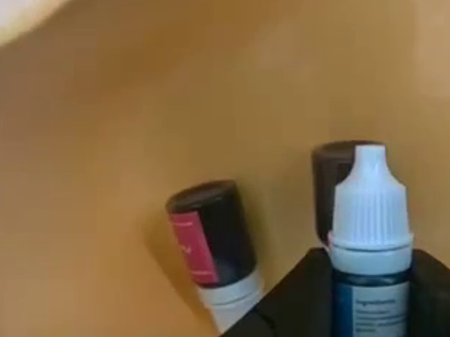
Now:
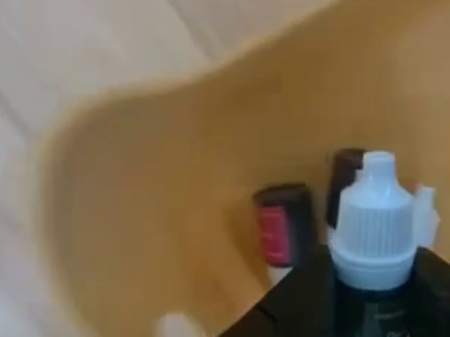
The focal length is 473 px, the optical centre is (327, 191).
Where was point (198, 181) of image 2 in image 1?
[105, 192]
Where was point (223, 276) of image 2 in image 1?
[154, 304]
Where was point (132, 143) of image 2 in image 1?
[18, 154]
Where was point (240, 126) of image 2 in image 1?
[144, 119]
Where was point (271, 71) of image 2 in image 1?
[170, 45]
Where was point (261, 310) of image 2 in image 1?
on the gripper
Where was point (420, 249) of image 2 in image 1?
on the gripper
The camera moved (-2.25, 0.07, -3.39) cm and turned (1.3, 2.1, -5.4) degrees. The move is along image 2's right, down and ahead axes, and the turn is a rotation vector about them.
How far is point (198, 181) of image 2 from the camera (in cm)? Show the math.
Match in image 1: (105, 192)
Lens distortion: small
With the camera's turn undone = (105, 192) rotated by (-1.3, -2.1, 5.4) degrees = (84, 181)
Shift in x = 84 - 198 = -114 px
Pixels from centre = 84 - 327 = -243 px
Depth = (focal length × move right - pixels from centre × move ahead) / shift = (473 × (-2.25) - (-243) × (-3.39)) / (-114) = (-1064.25 - 823.77) / (-114) = -1888.02 / (-114) = 16.6 cm
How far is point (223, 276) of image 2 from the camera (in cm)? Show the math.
Match in image 1: (154, 304)
Lens distortion: small
With the camera's turn undone = (154, 304) rotated by (-1.3, -2.1, 5.4) degrees = (122, 299)
Shift in x = 122 - 223 = -101 px
Pixels from centre = 122 - 327 = -205 px
Depth = (focal length × move right - pixels from centre × move ahead) / shift = (473 × (-2.25) - (-205) × (-3.39)) / (-101) = (-1064.25 - 694.95) / (-101) = -1759.2 / (-101) = 17.4 cm
